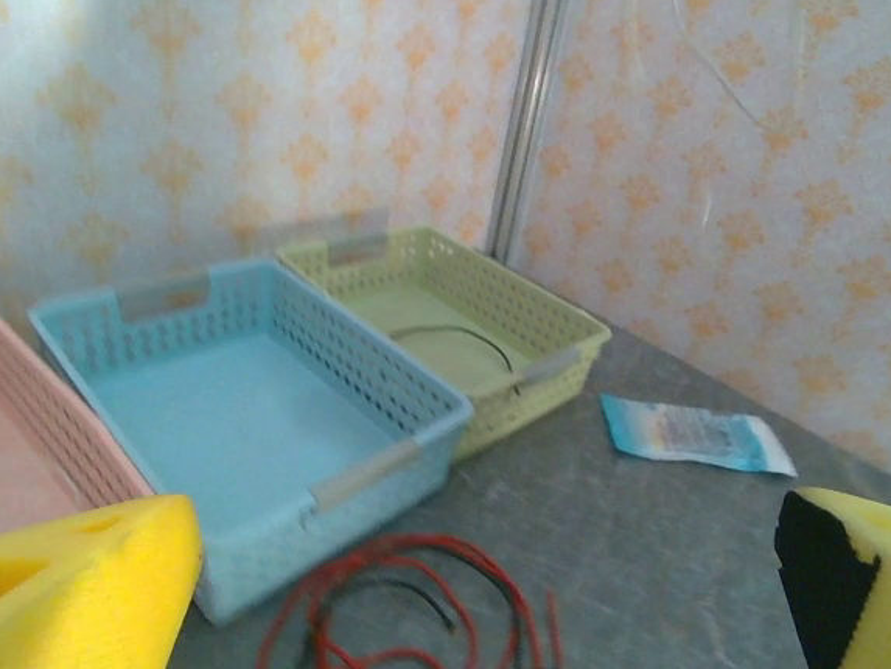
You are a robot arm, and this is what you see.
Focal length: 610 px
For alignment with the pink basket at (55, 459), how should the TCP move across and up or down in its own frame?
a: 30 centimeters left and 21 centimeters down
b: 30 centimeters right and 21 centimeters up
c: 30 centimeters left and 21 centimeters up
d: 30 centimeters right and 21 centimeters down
a
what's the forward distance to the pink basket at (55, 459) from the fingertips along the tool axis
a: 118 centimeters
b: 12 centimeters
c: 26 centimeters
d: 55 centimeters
c
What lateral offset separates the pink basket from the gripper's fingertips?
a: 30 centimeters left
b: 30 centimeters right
a
